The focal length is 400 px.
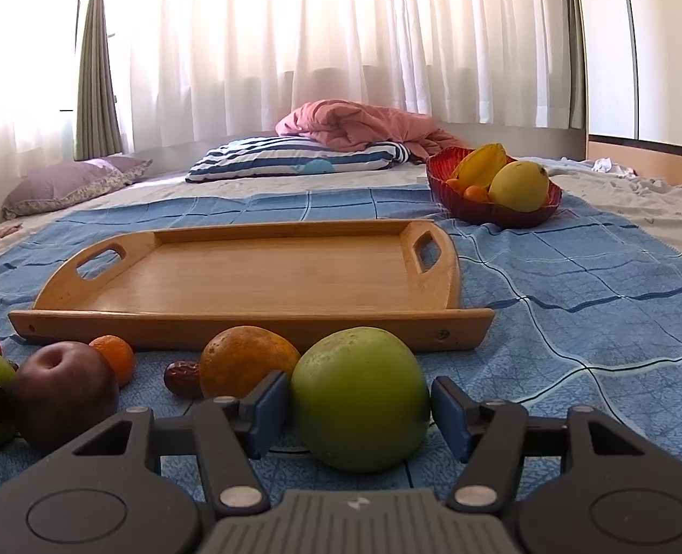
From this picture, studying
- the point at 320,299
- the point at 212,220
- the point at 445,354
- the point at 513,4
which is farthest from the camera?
the point at 513,4

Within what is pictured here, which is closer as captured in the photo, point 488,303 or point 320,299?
point 488,303

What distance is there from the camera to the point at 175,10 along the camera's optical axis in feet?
4.72

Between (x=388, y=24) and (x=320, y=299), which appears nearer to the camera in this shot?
(x=320, y=299)

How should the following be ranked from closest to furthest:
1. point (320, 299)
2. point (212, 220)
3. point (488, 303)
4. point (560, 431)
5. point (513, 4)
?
1. point (560, 431)
2. point (488, 303)
3. point (320, 299)
4. point (212, 220)
5. point (513, 4)

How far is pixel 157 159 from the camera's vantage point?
1.71m

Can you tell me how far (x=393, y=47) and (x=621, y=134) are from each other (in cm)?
101.7

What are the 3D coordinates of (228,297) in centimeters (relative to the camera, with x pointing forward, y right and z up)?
(31.7, -9.1, -1.6)

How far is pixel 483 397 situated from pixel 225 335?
125 millimetres

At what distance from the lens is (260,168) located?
1.19 meters

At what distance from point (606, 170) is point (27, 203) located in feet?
6.63

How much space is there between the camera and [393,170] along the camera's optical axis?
1.17 m

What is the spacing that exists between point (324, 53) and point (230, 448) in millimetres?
1794

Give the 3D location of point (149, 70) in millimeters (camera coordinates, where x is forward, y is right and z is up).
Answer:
(1543, -898, 959)

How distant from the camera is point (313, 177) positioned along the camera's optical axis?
1128 millimetres

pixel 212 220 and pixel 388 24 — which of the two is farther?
pixel 388 24

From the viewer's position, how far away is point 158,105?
161.9 cm

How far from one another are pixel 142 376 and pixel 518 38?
194.4cm

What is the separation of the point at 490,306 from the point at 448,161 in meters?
0.42

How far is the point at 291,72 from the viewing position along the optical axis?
159.2cm

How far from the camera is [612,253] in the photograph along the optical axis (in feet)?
1.22

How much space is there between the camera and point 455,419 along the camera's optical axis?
0.317 feet

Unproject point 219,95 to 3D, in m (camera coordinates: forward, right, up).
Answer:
(1.614, -0.546, 0.807)
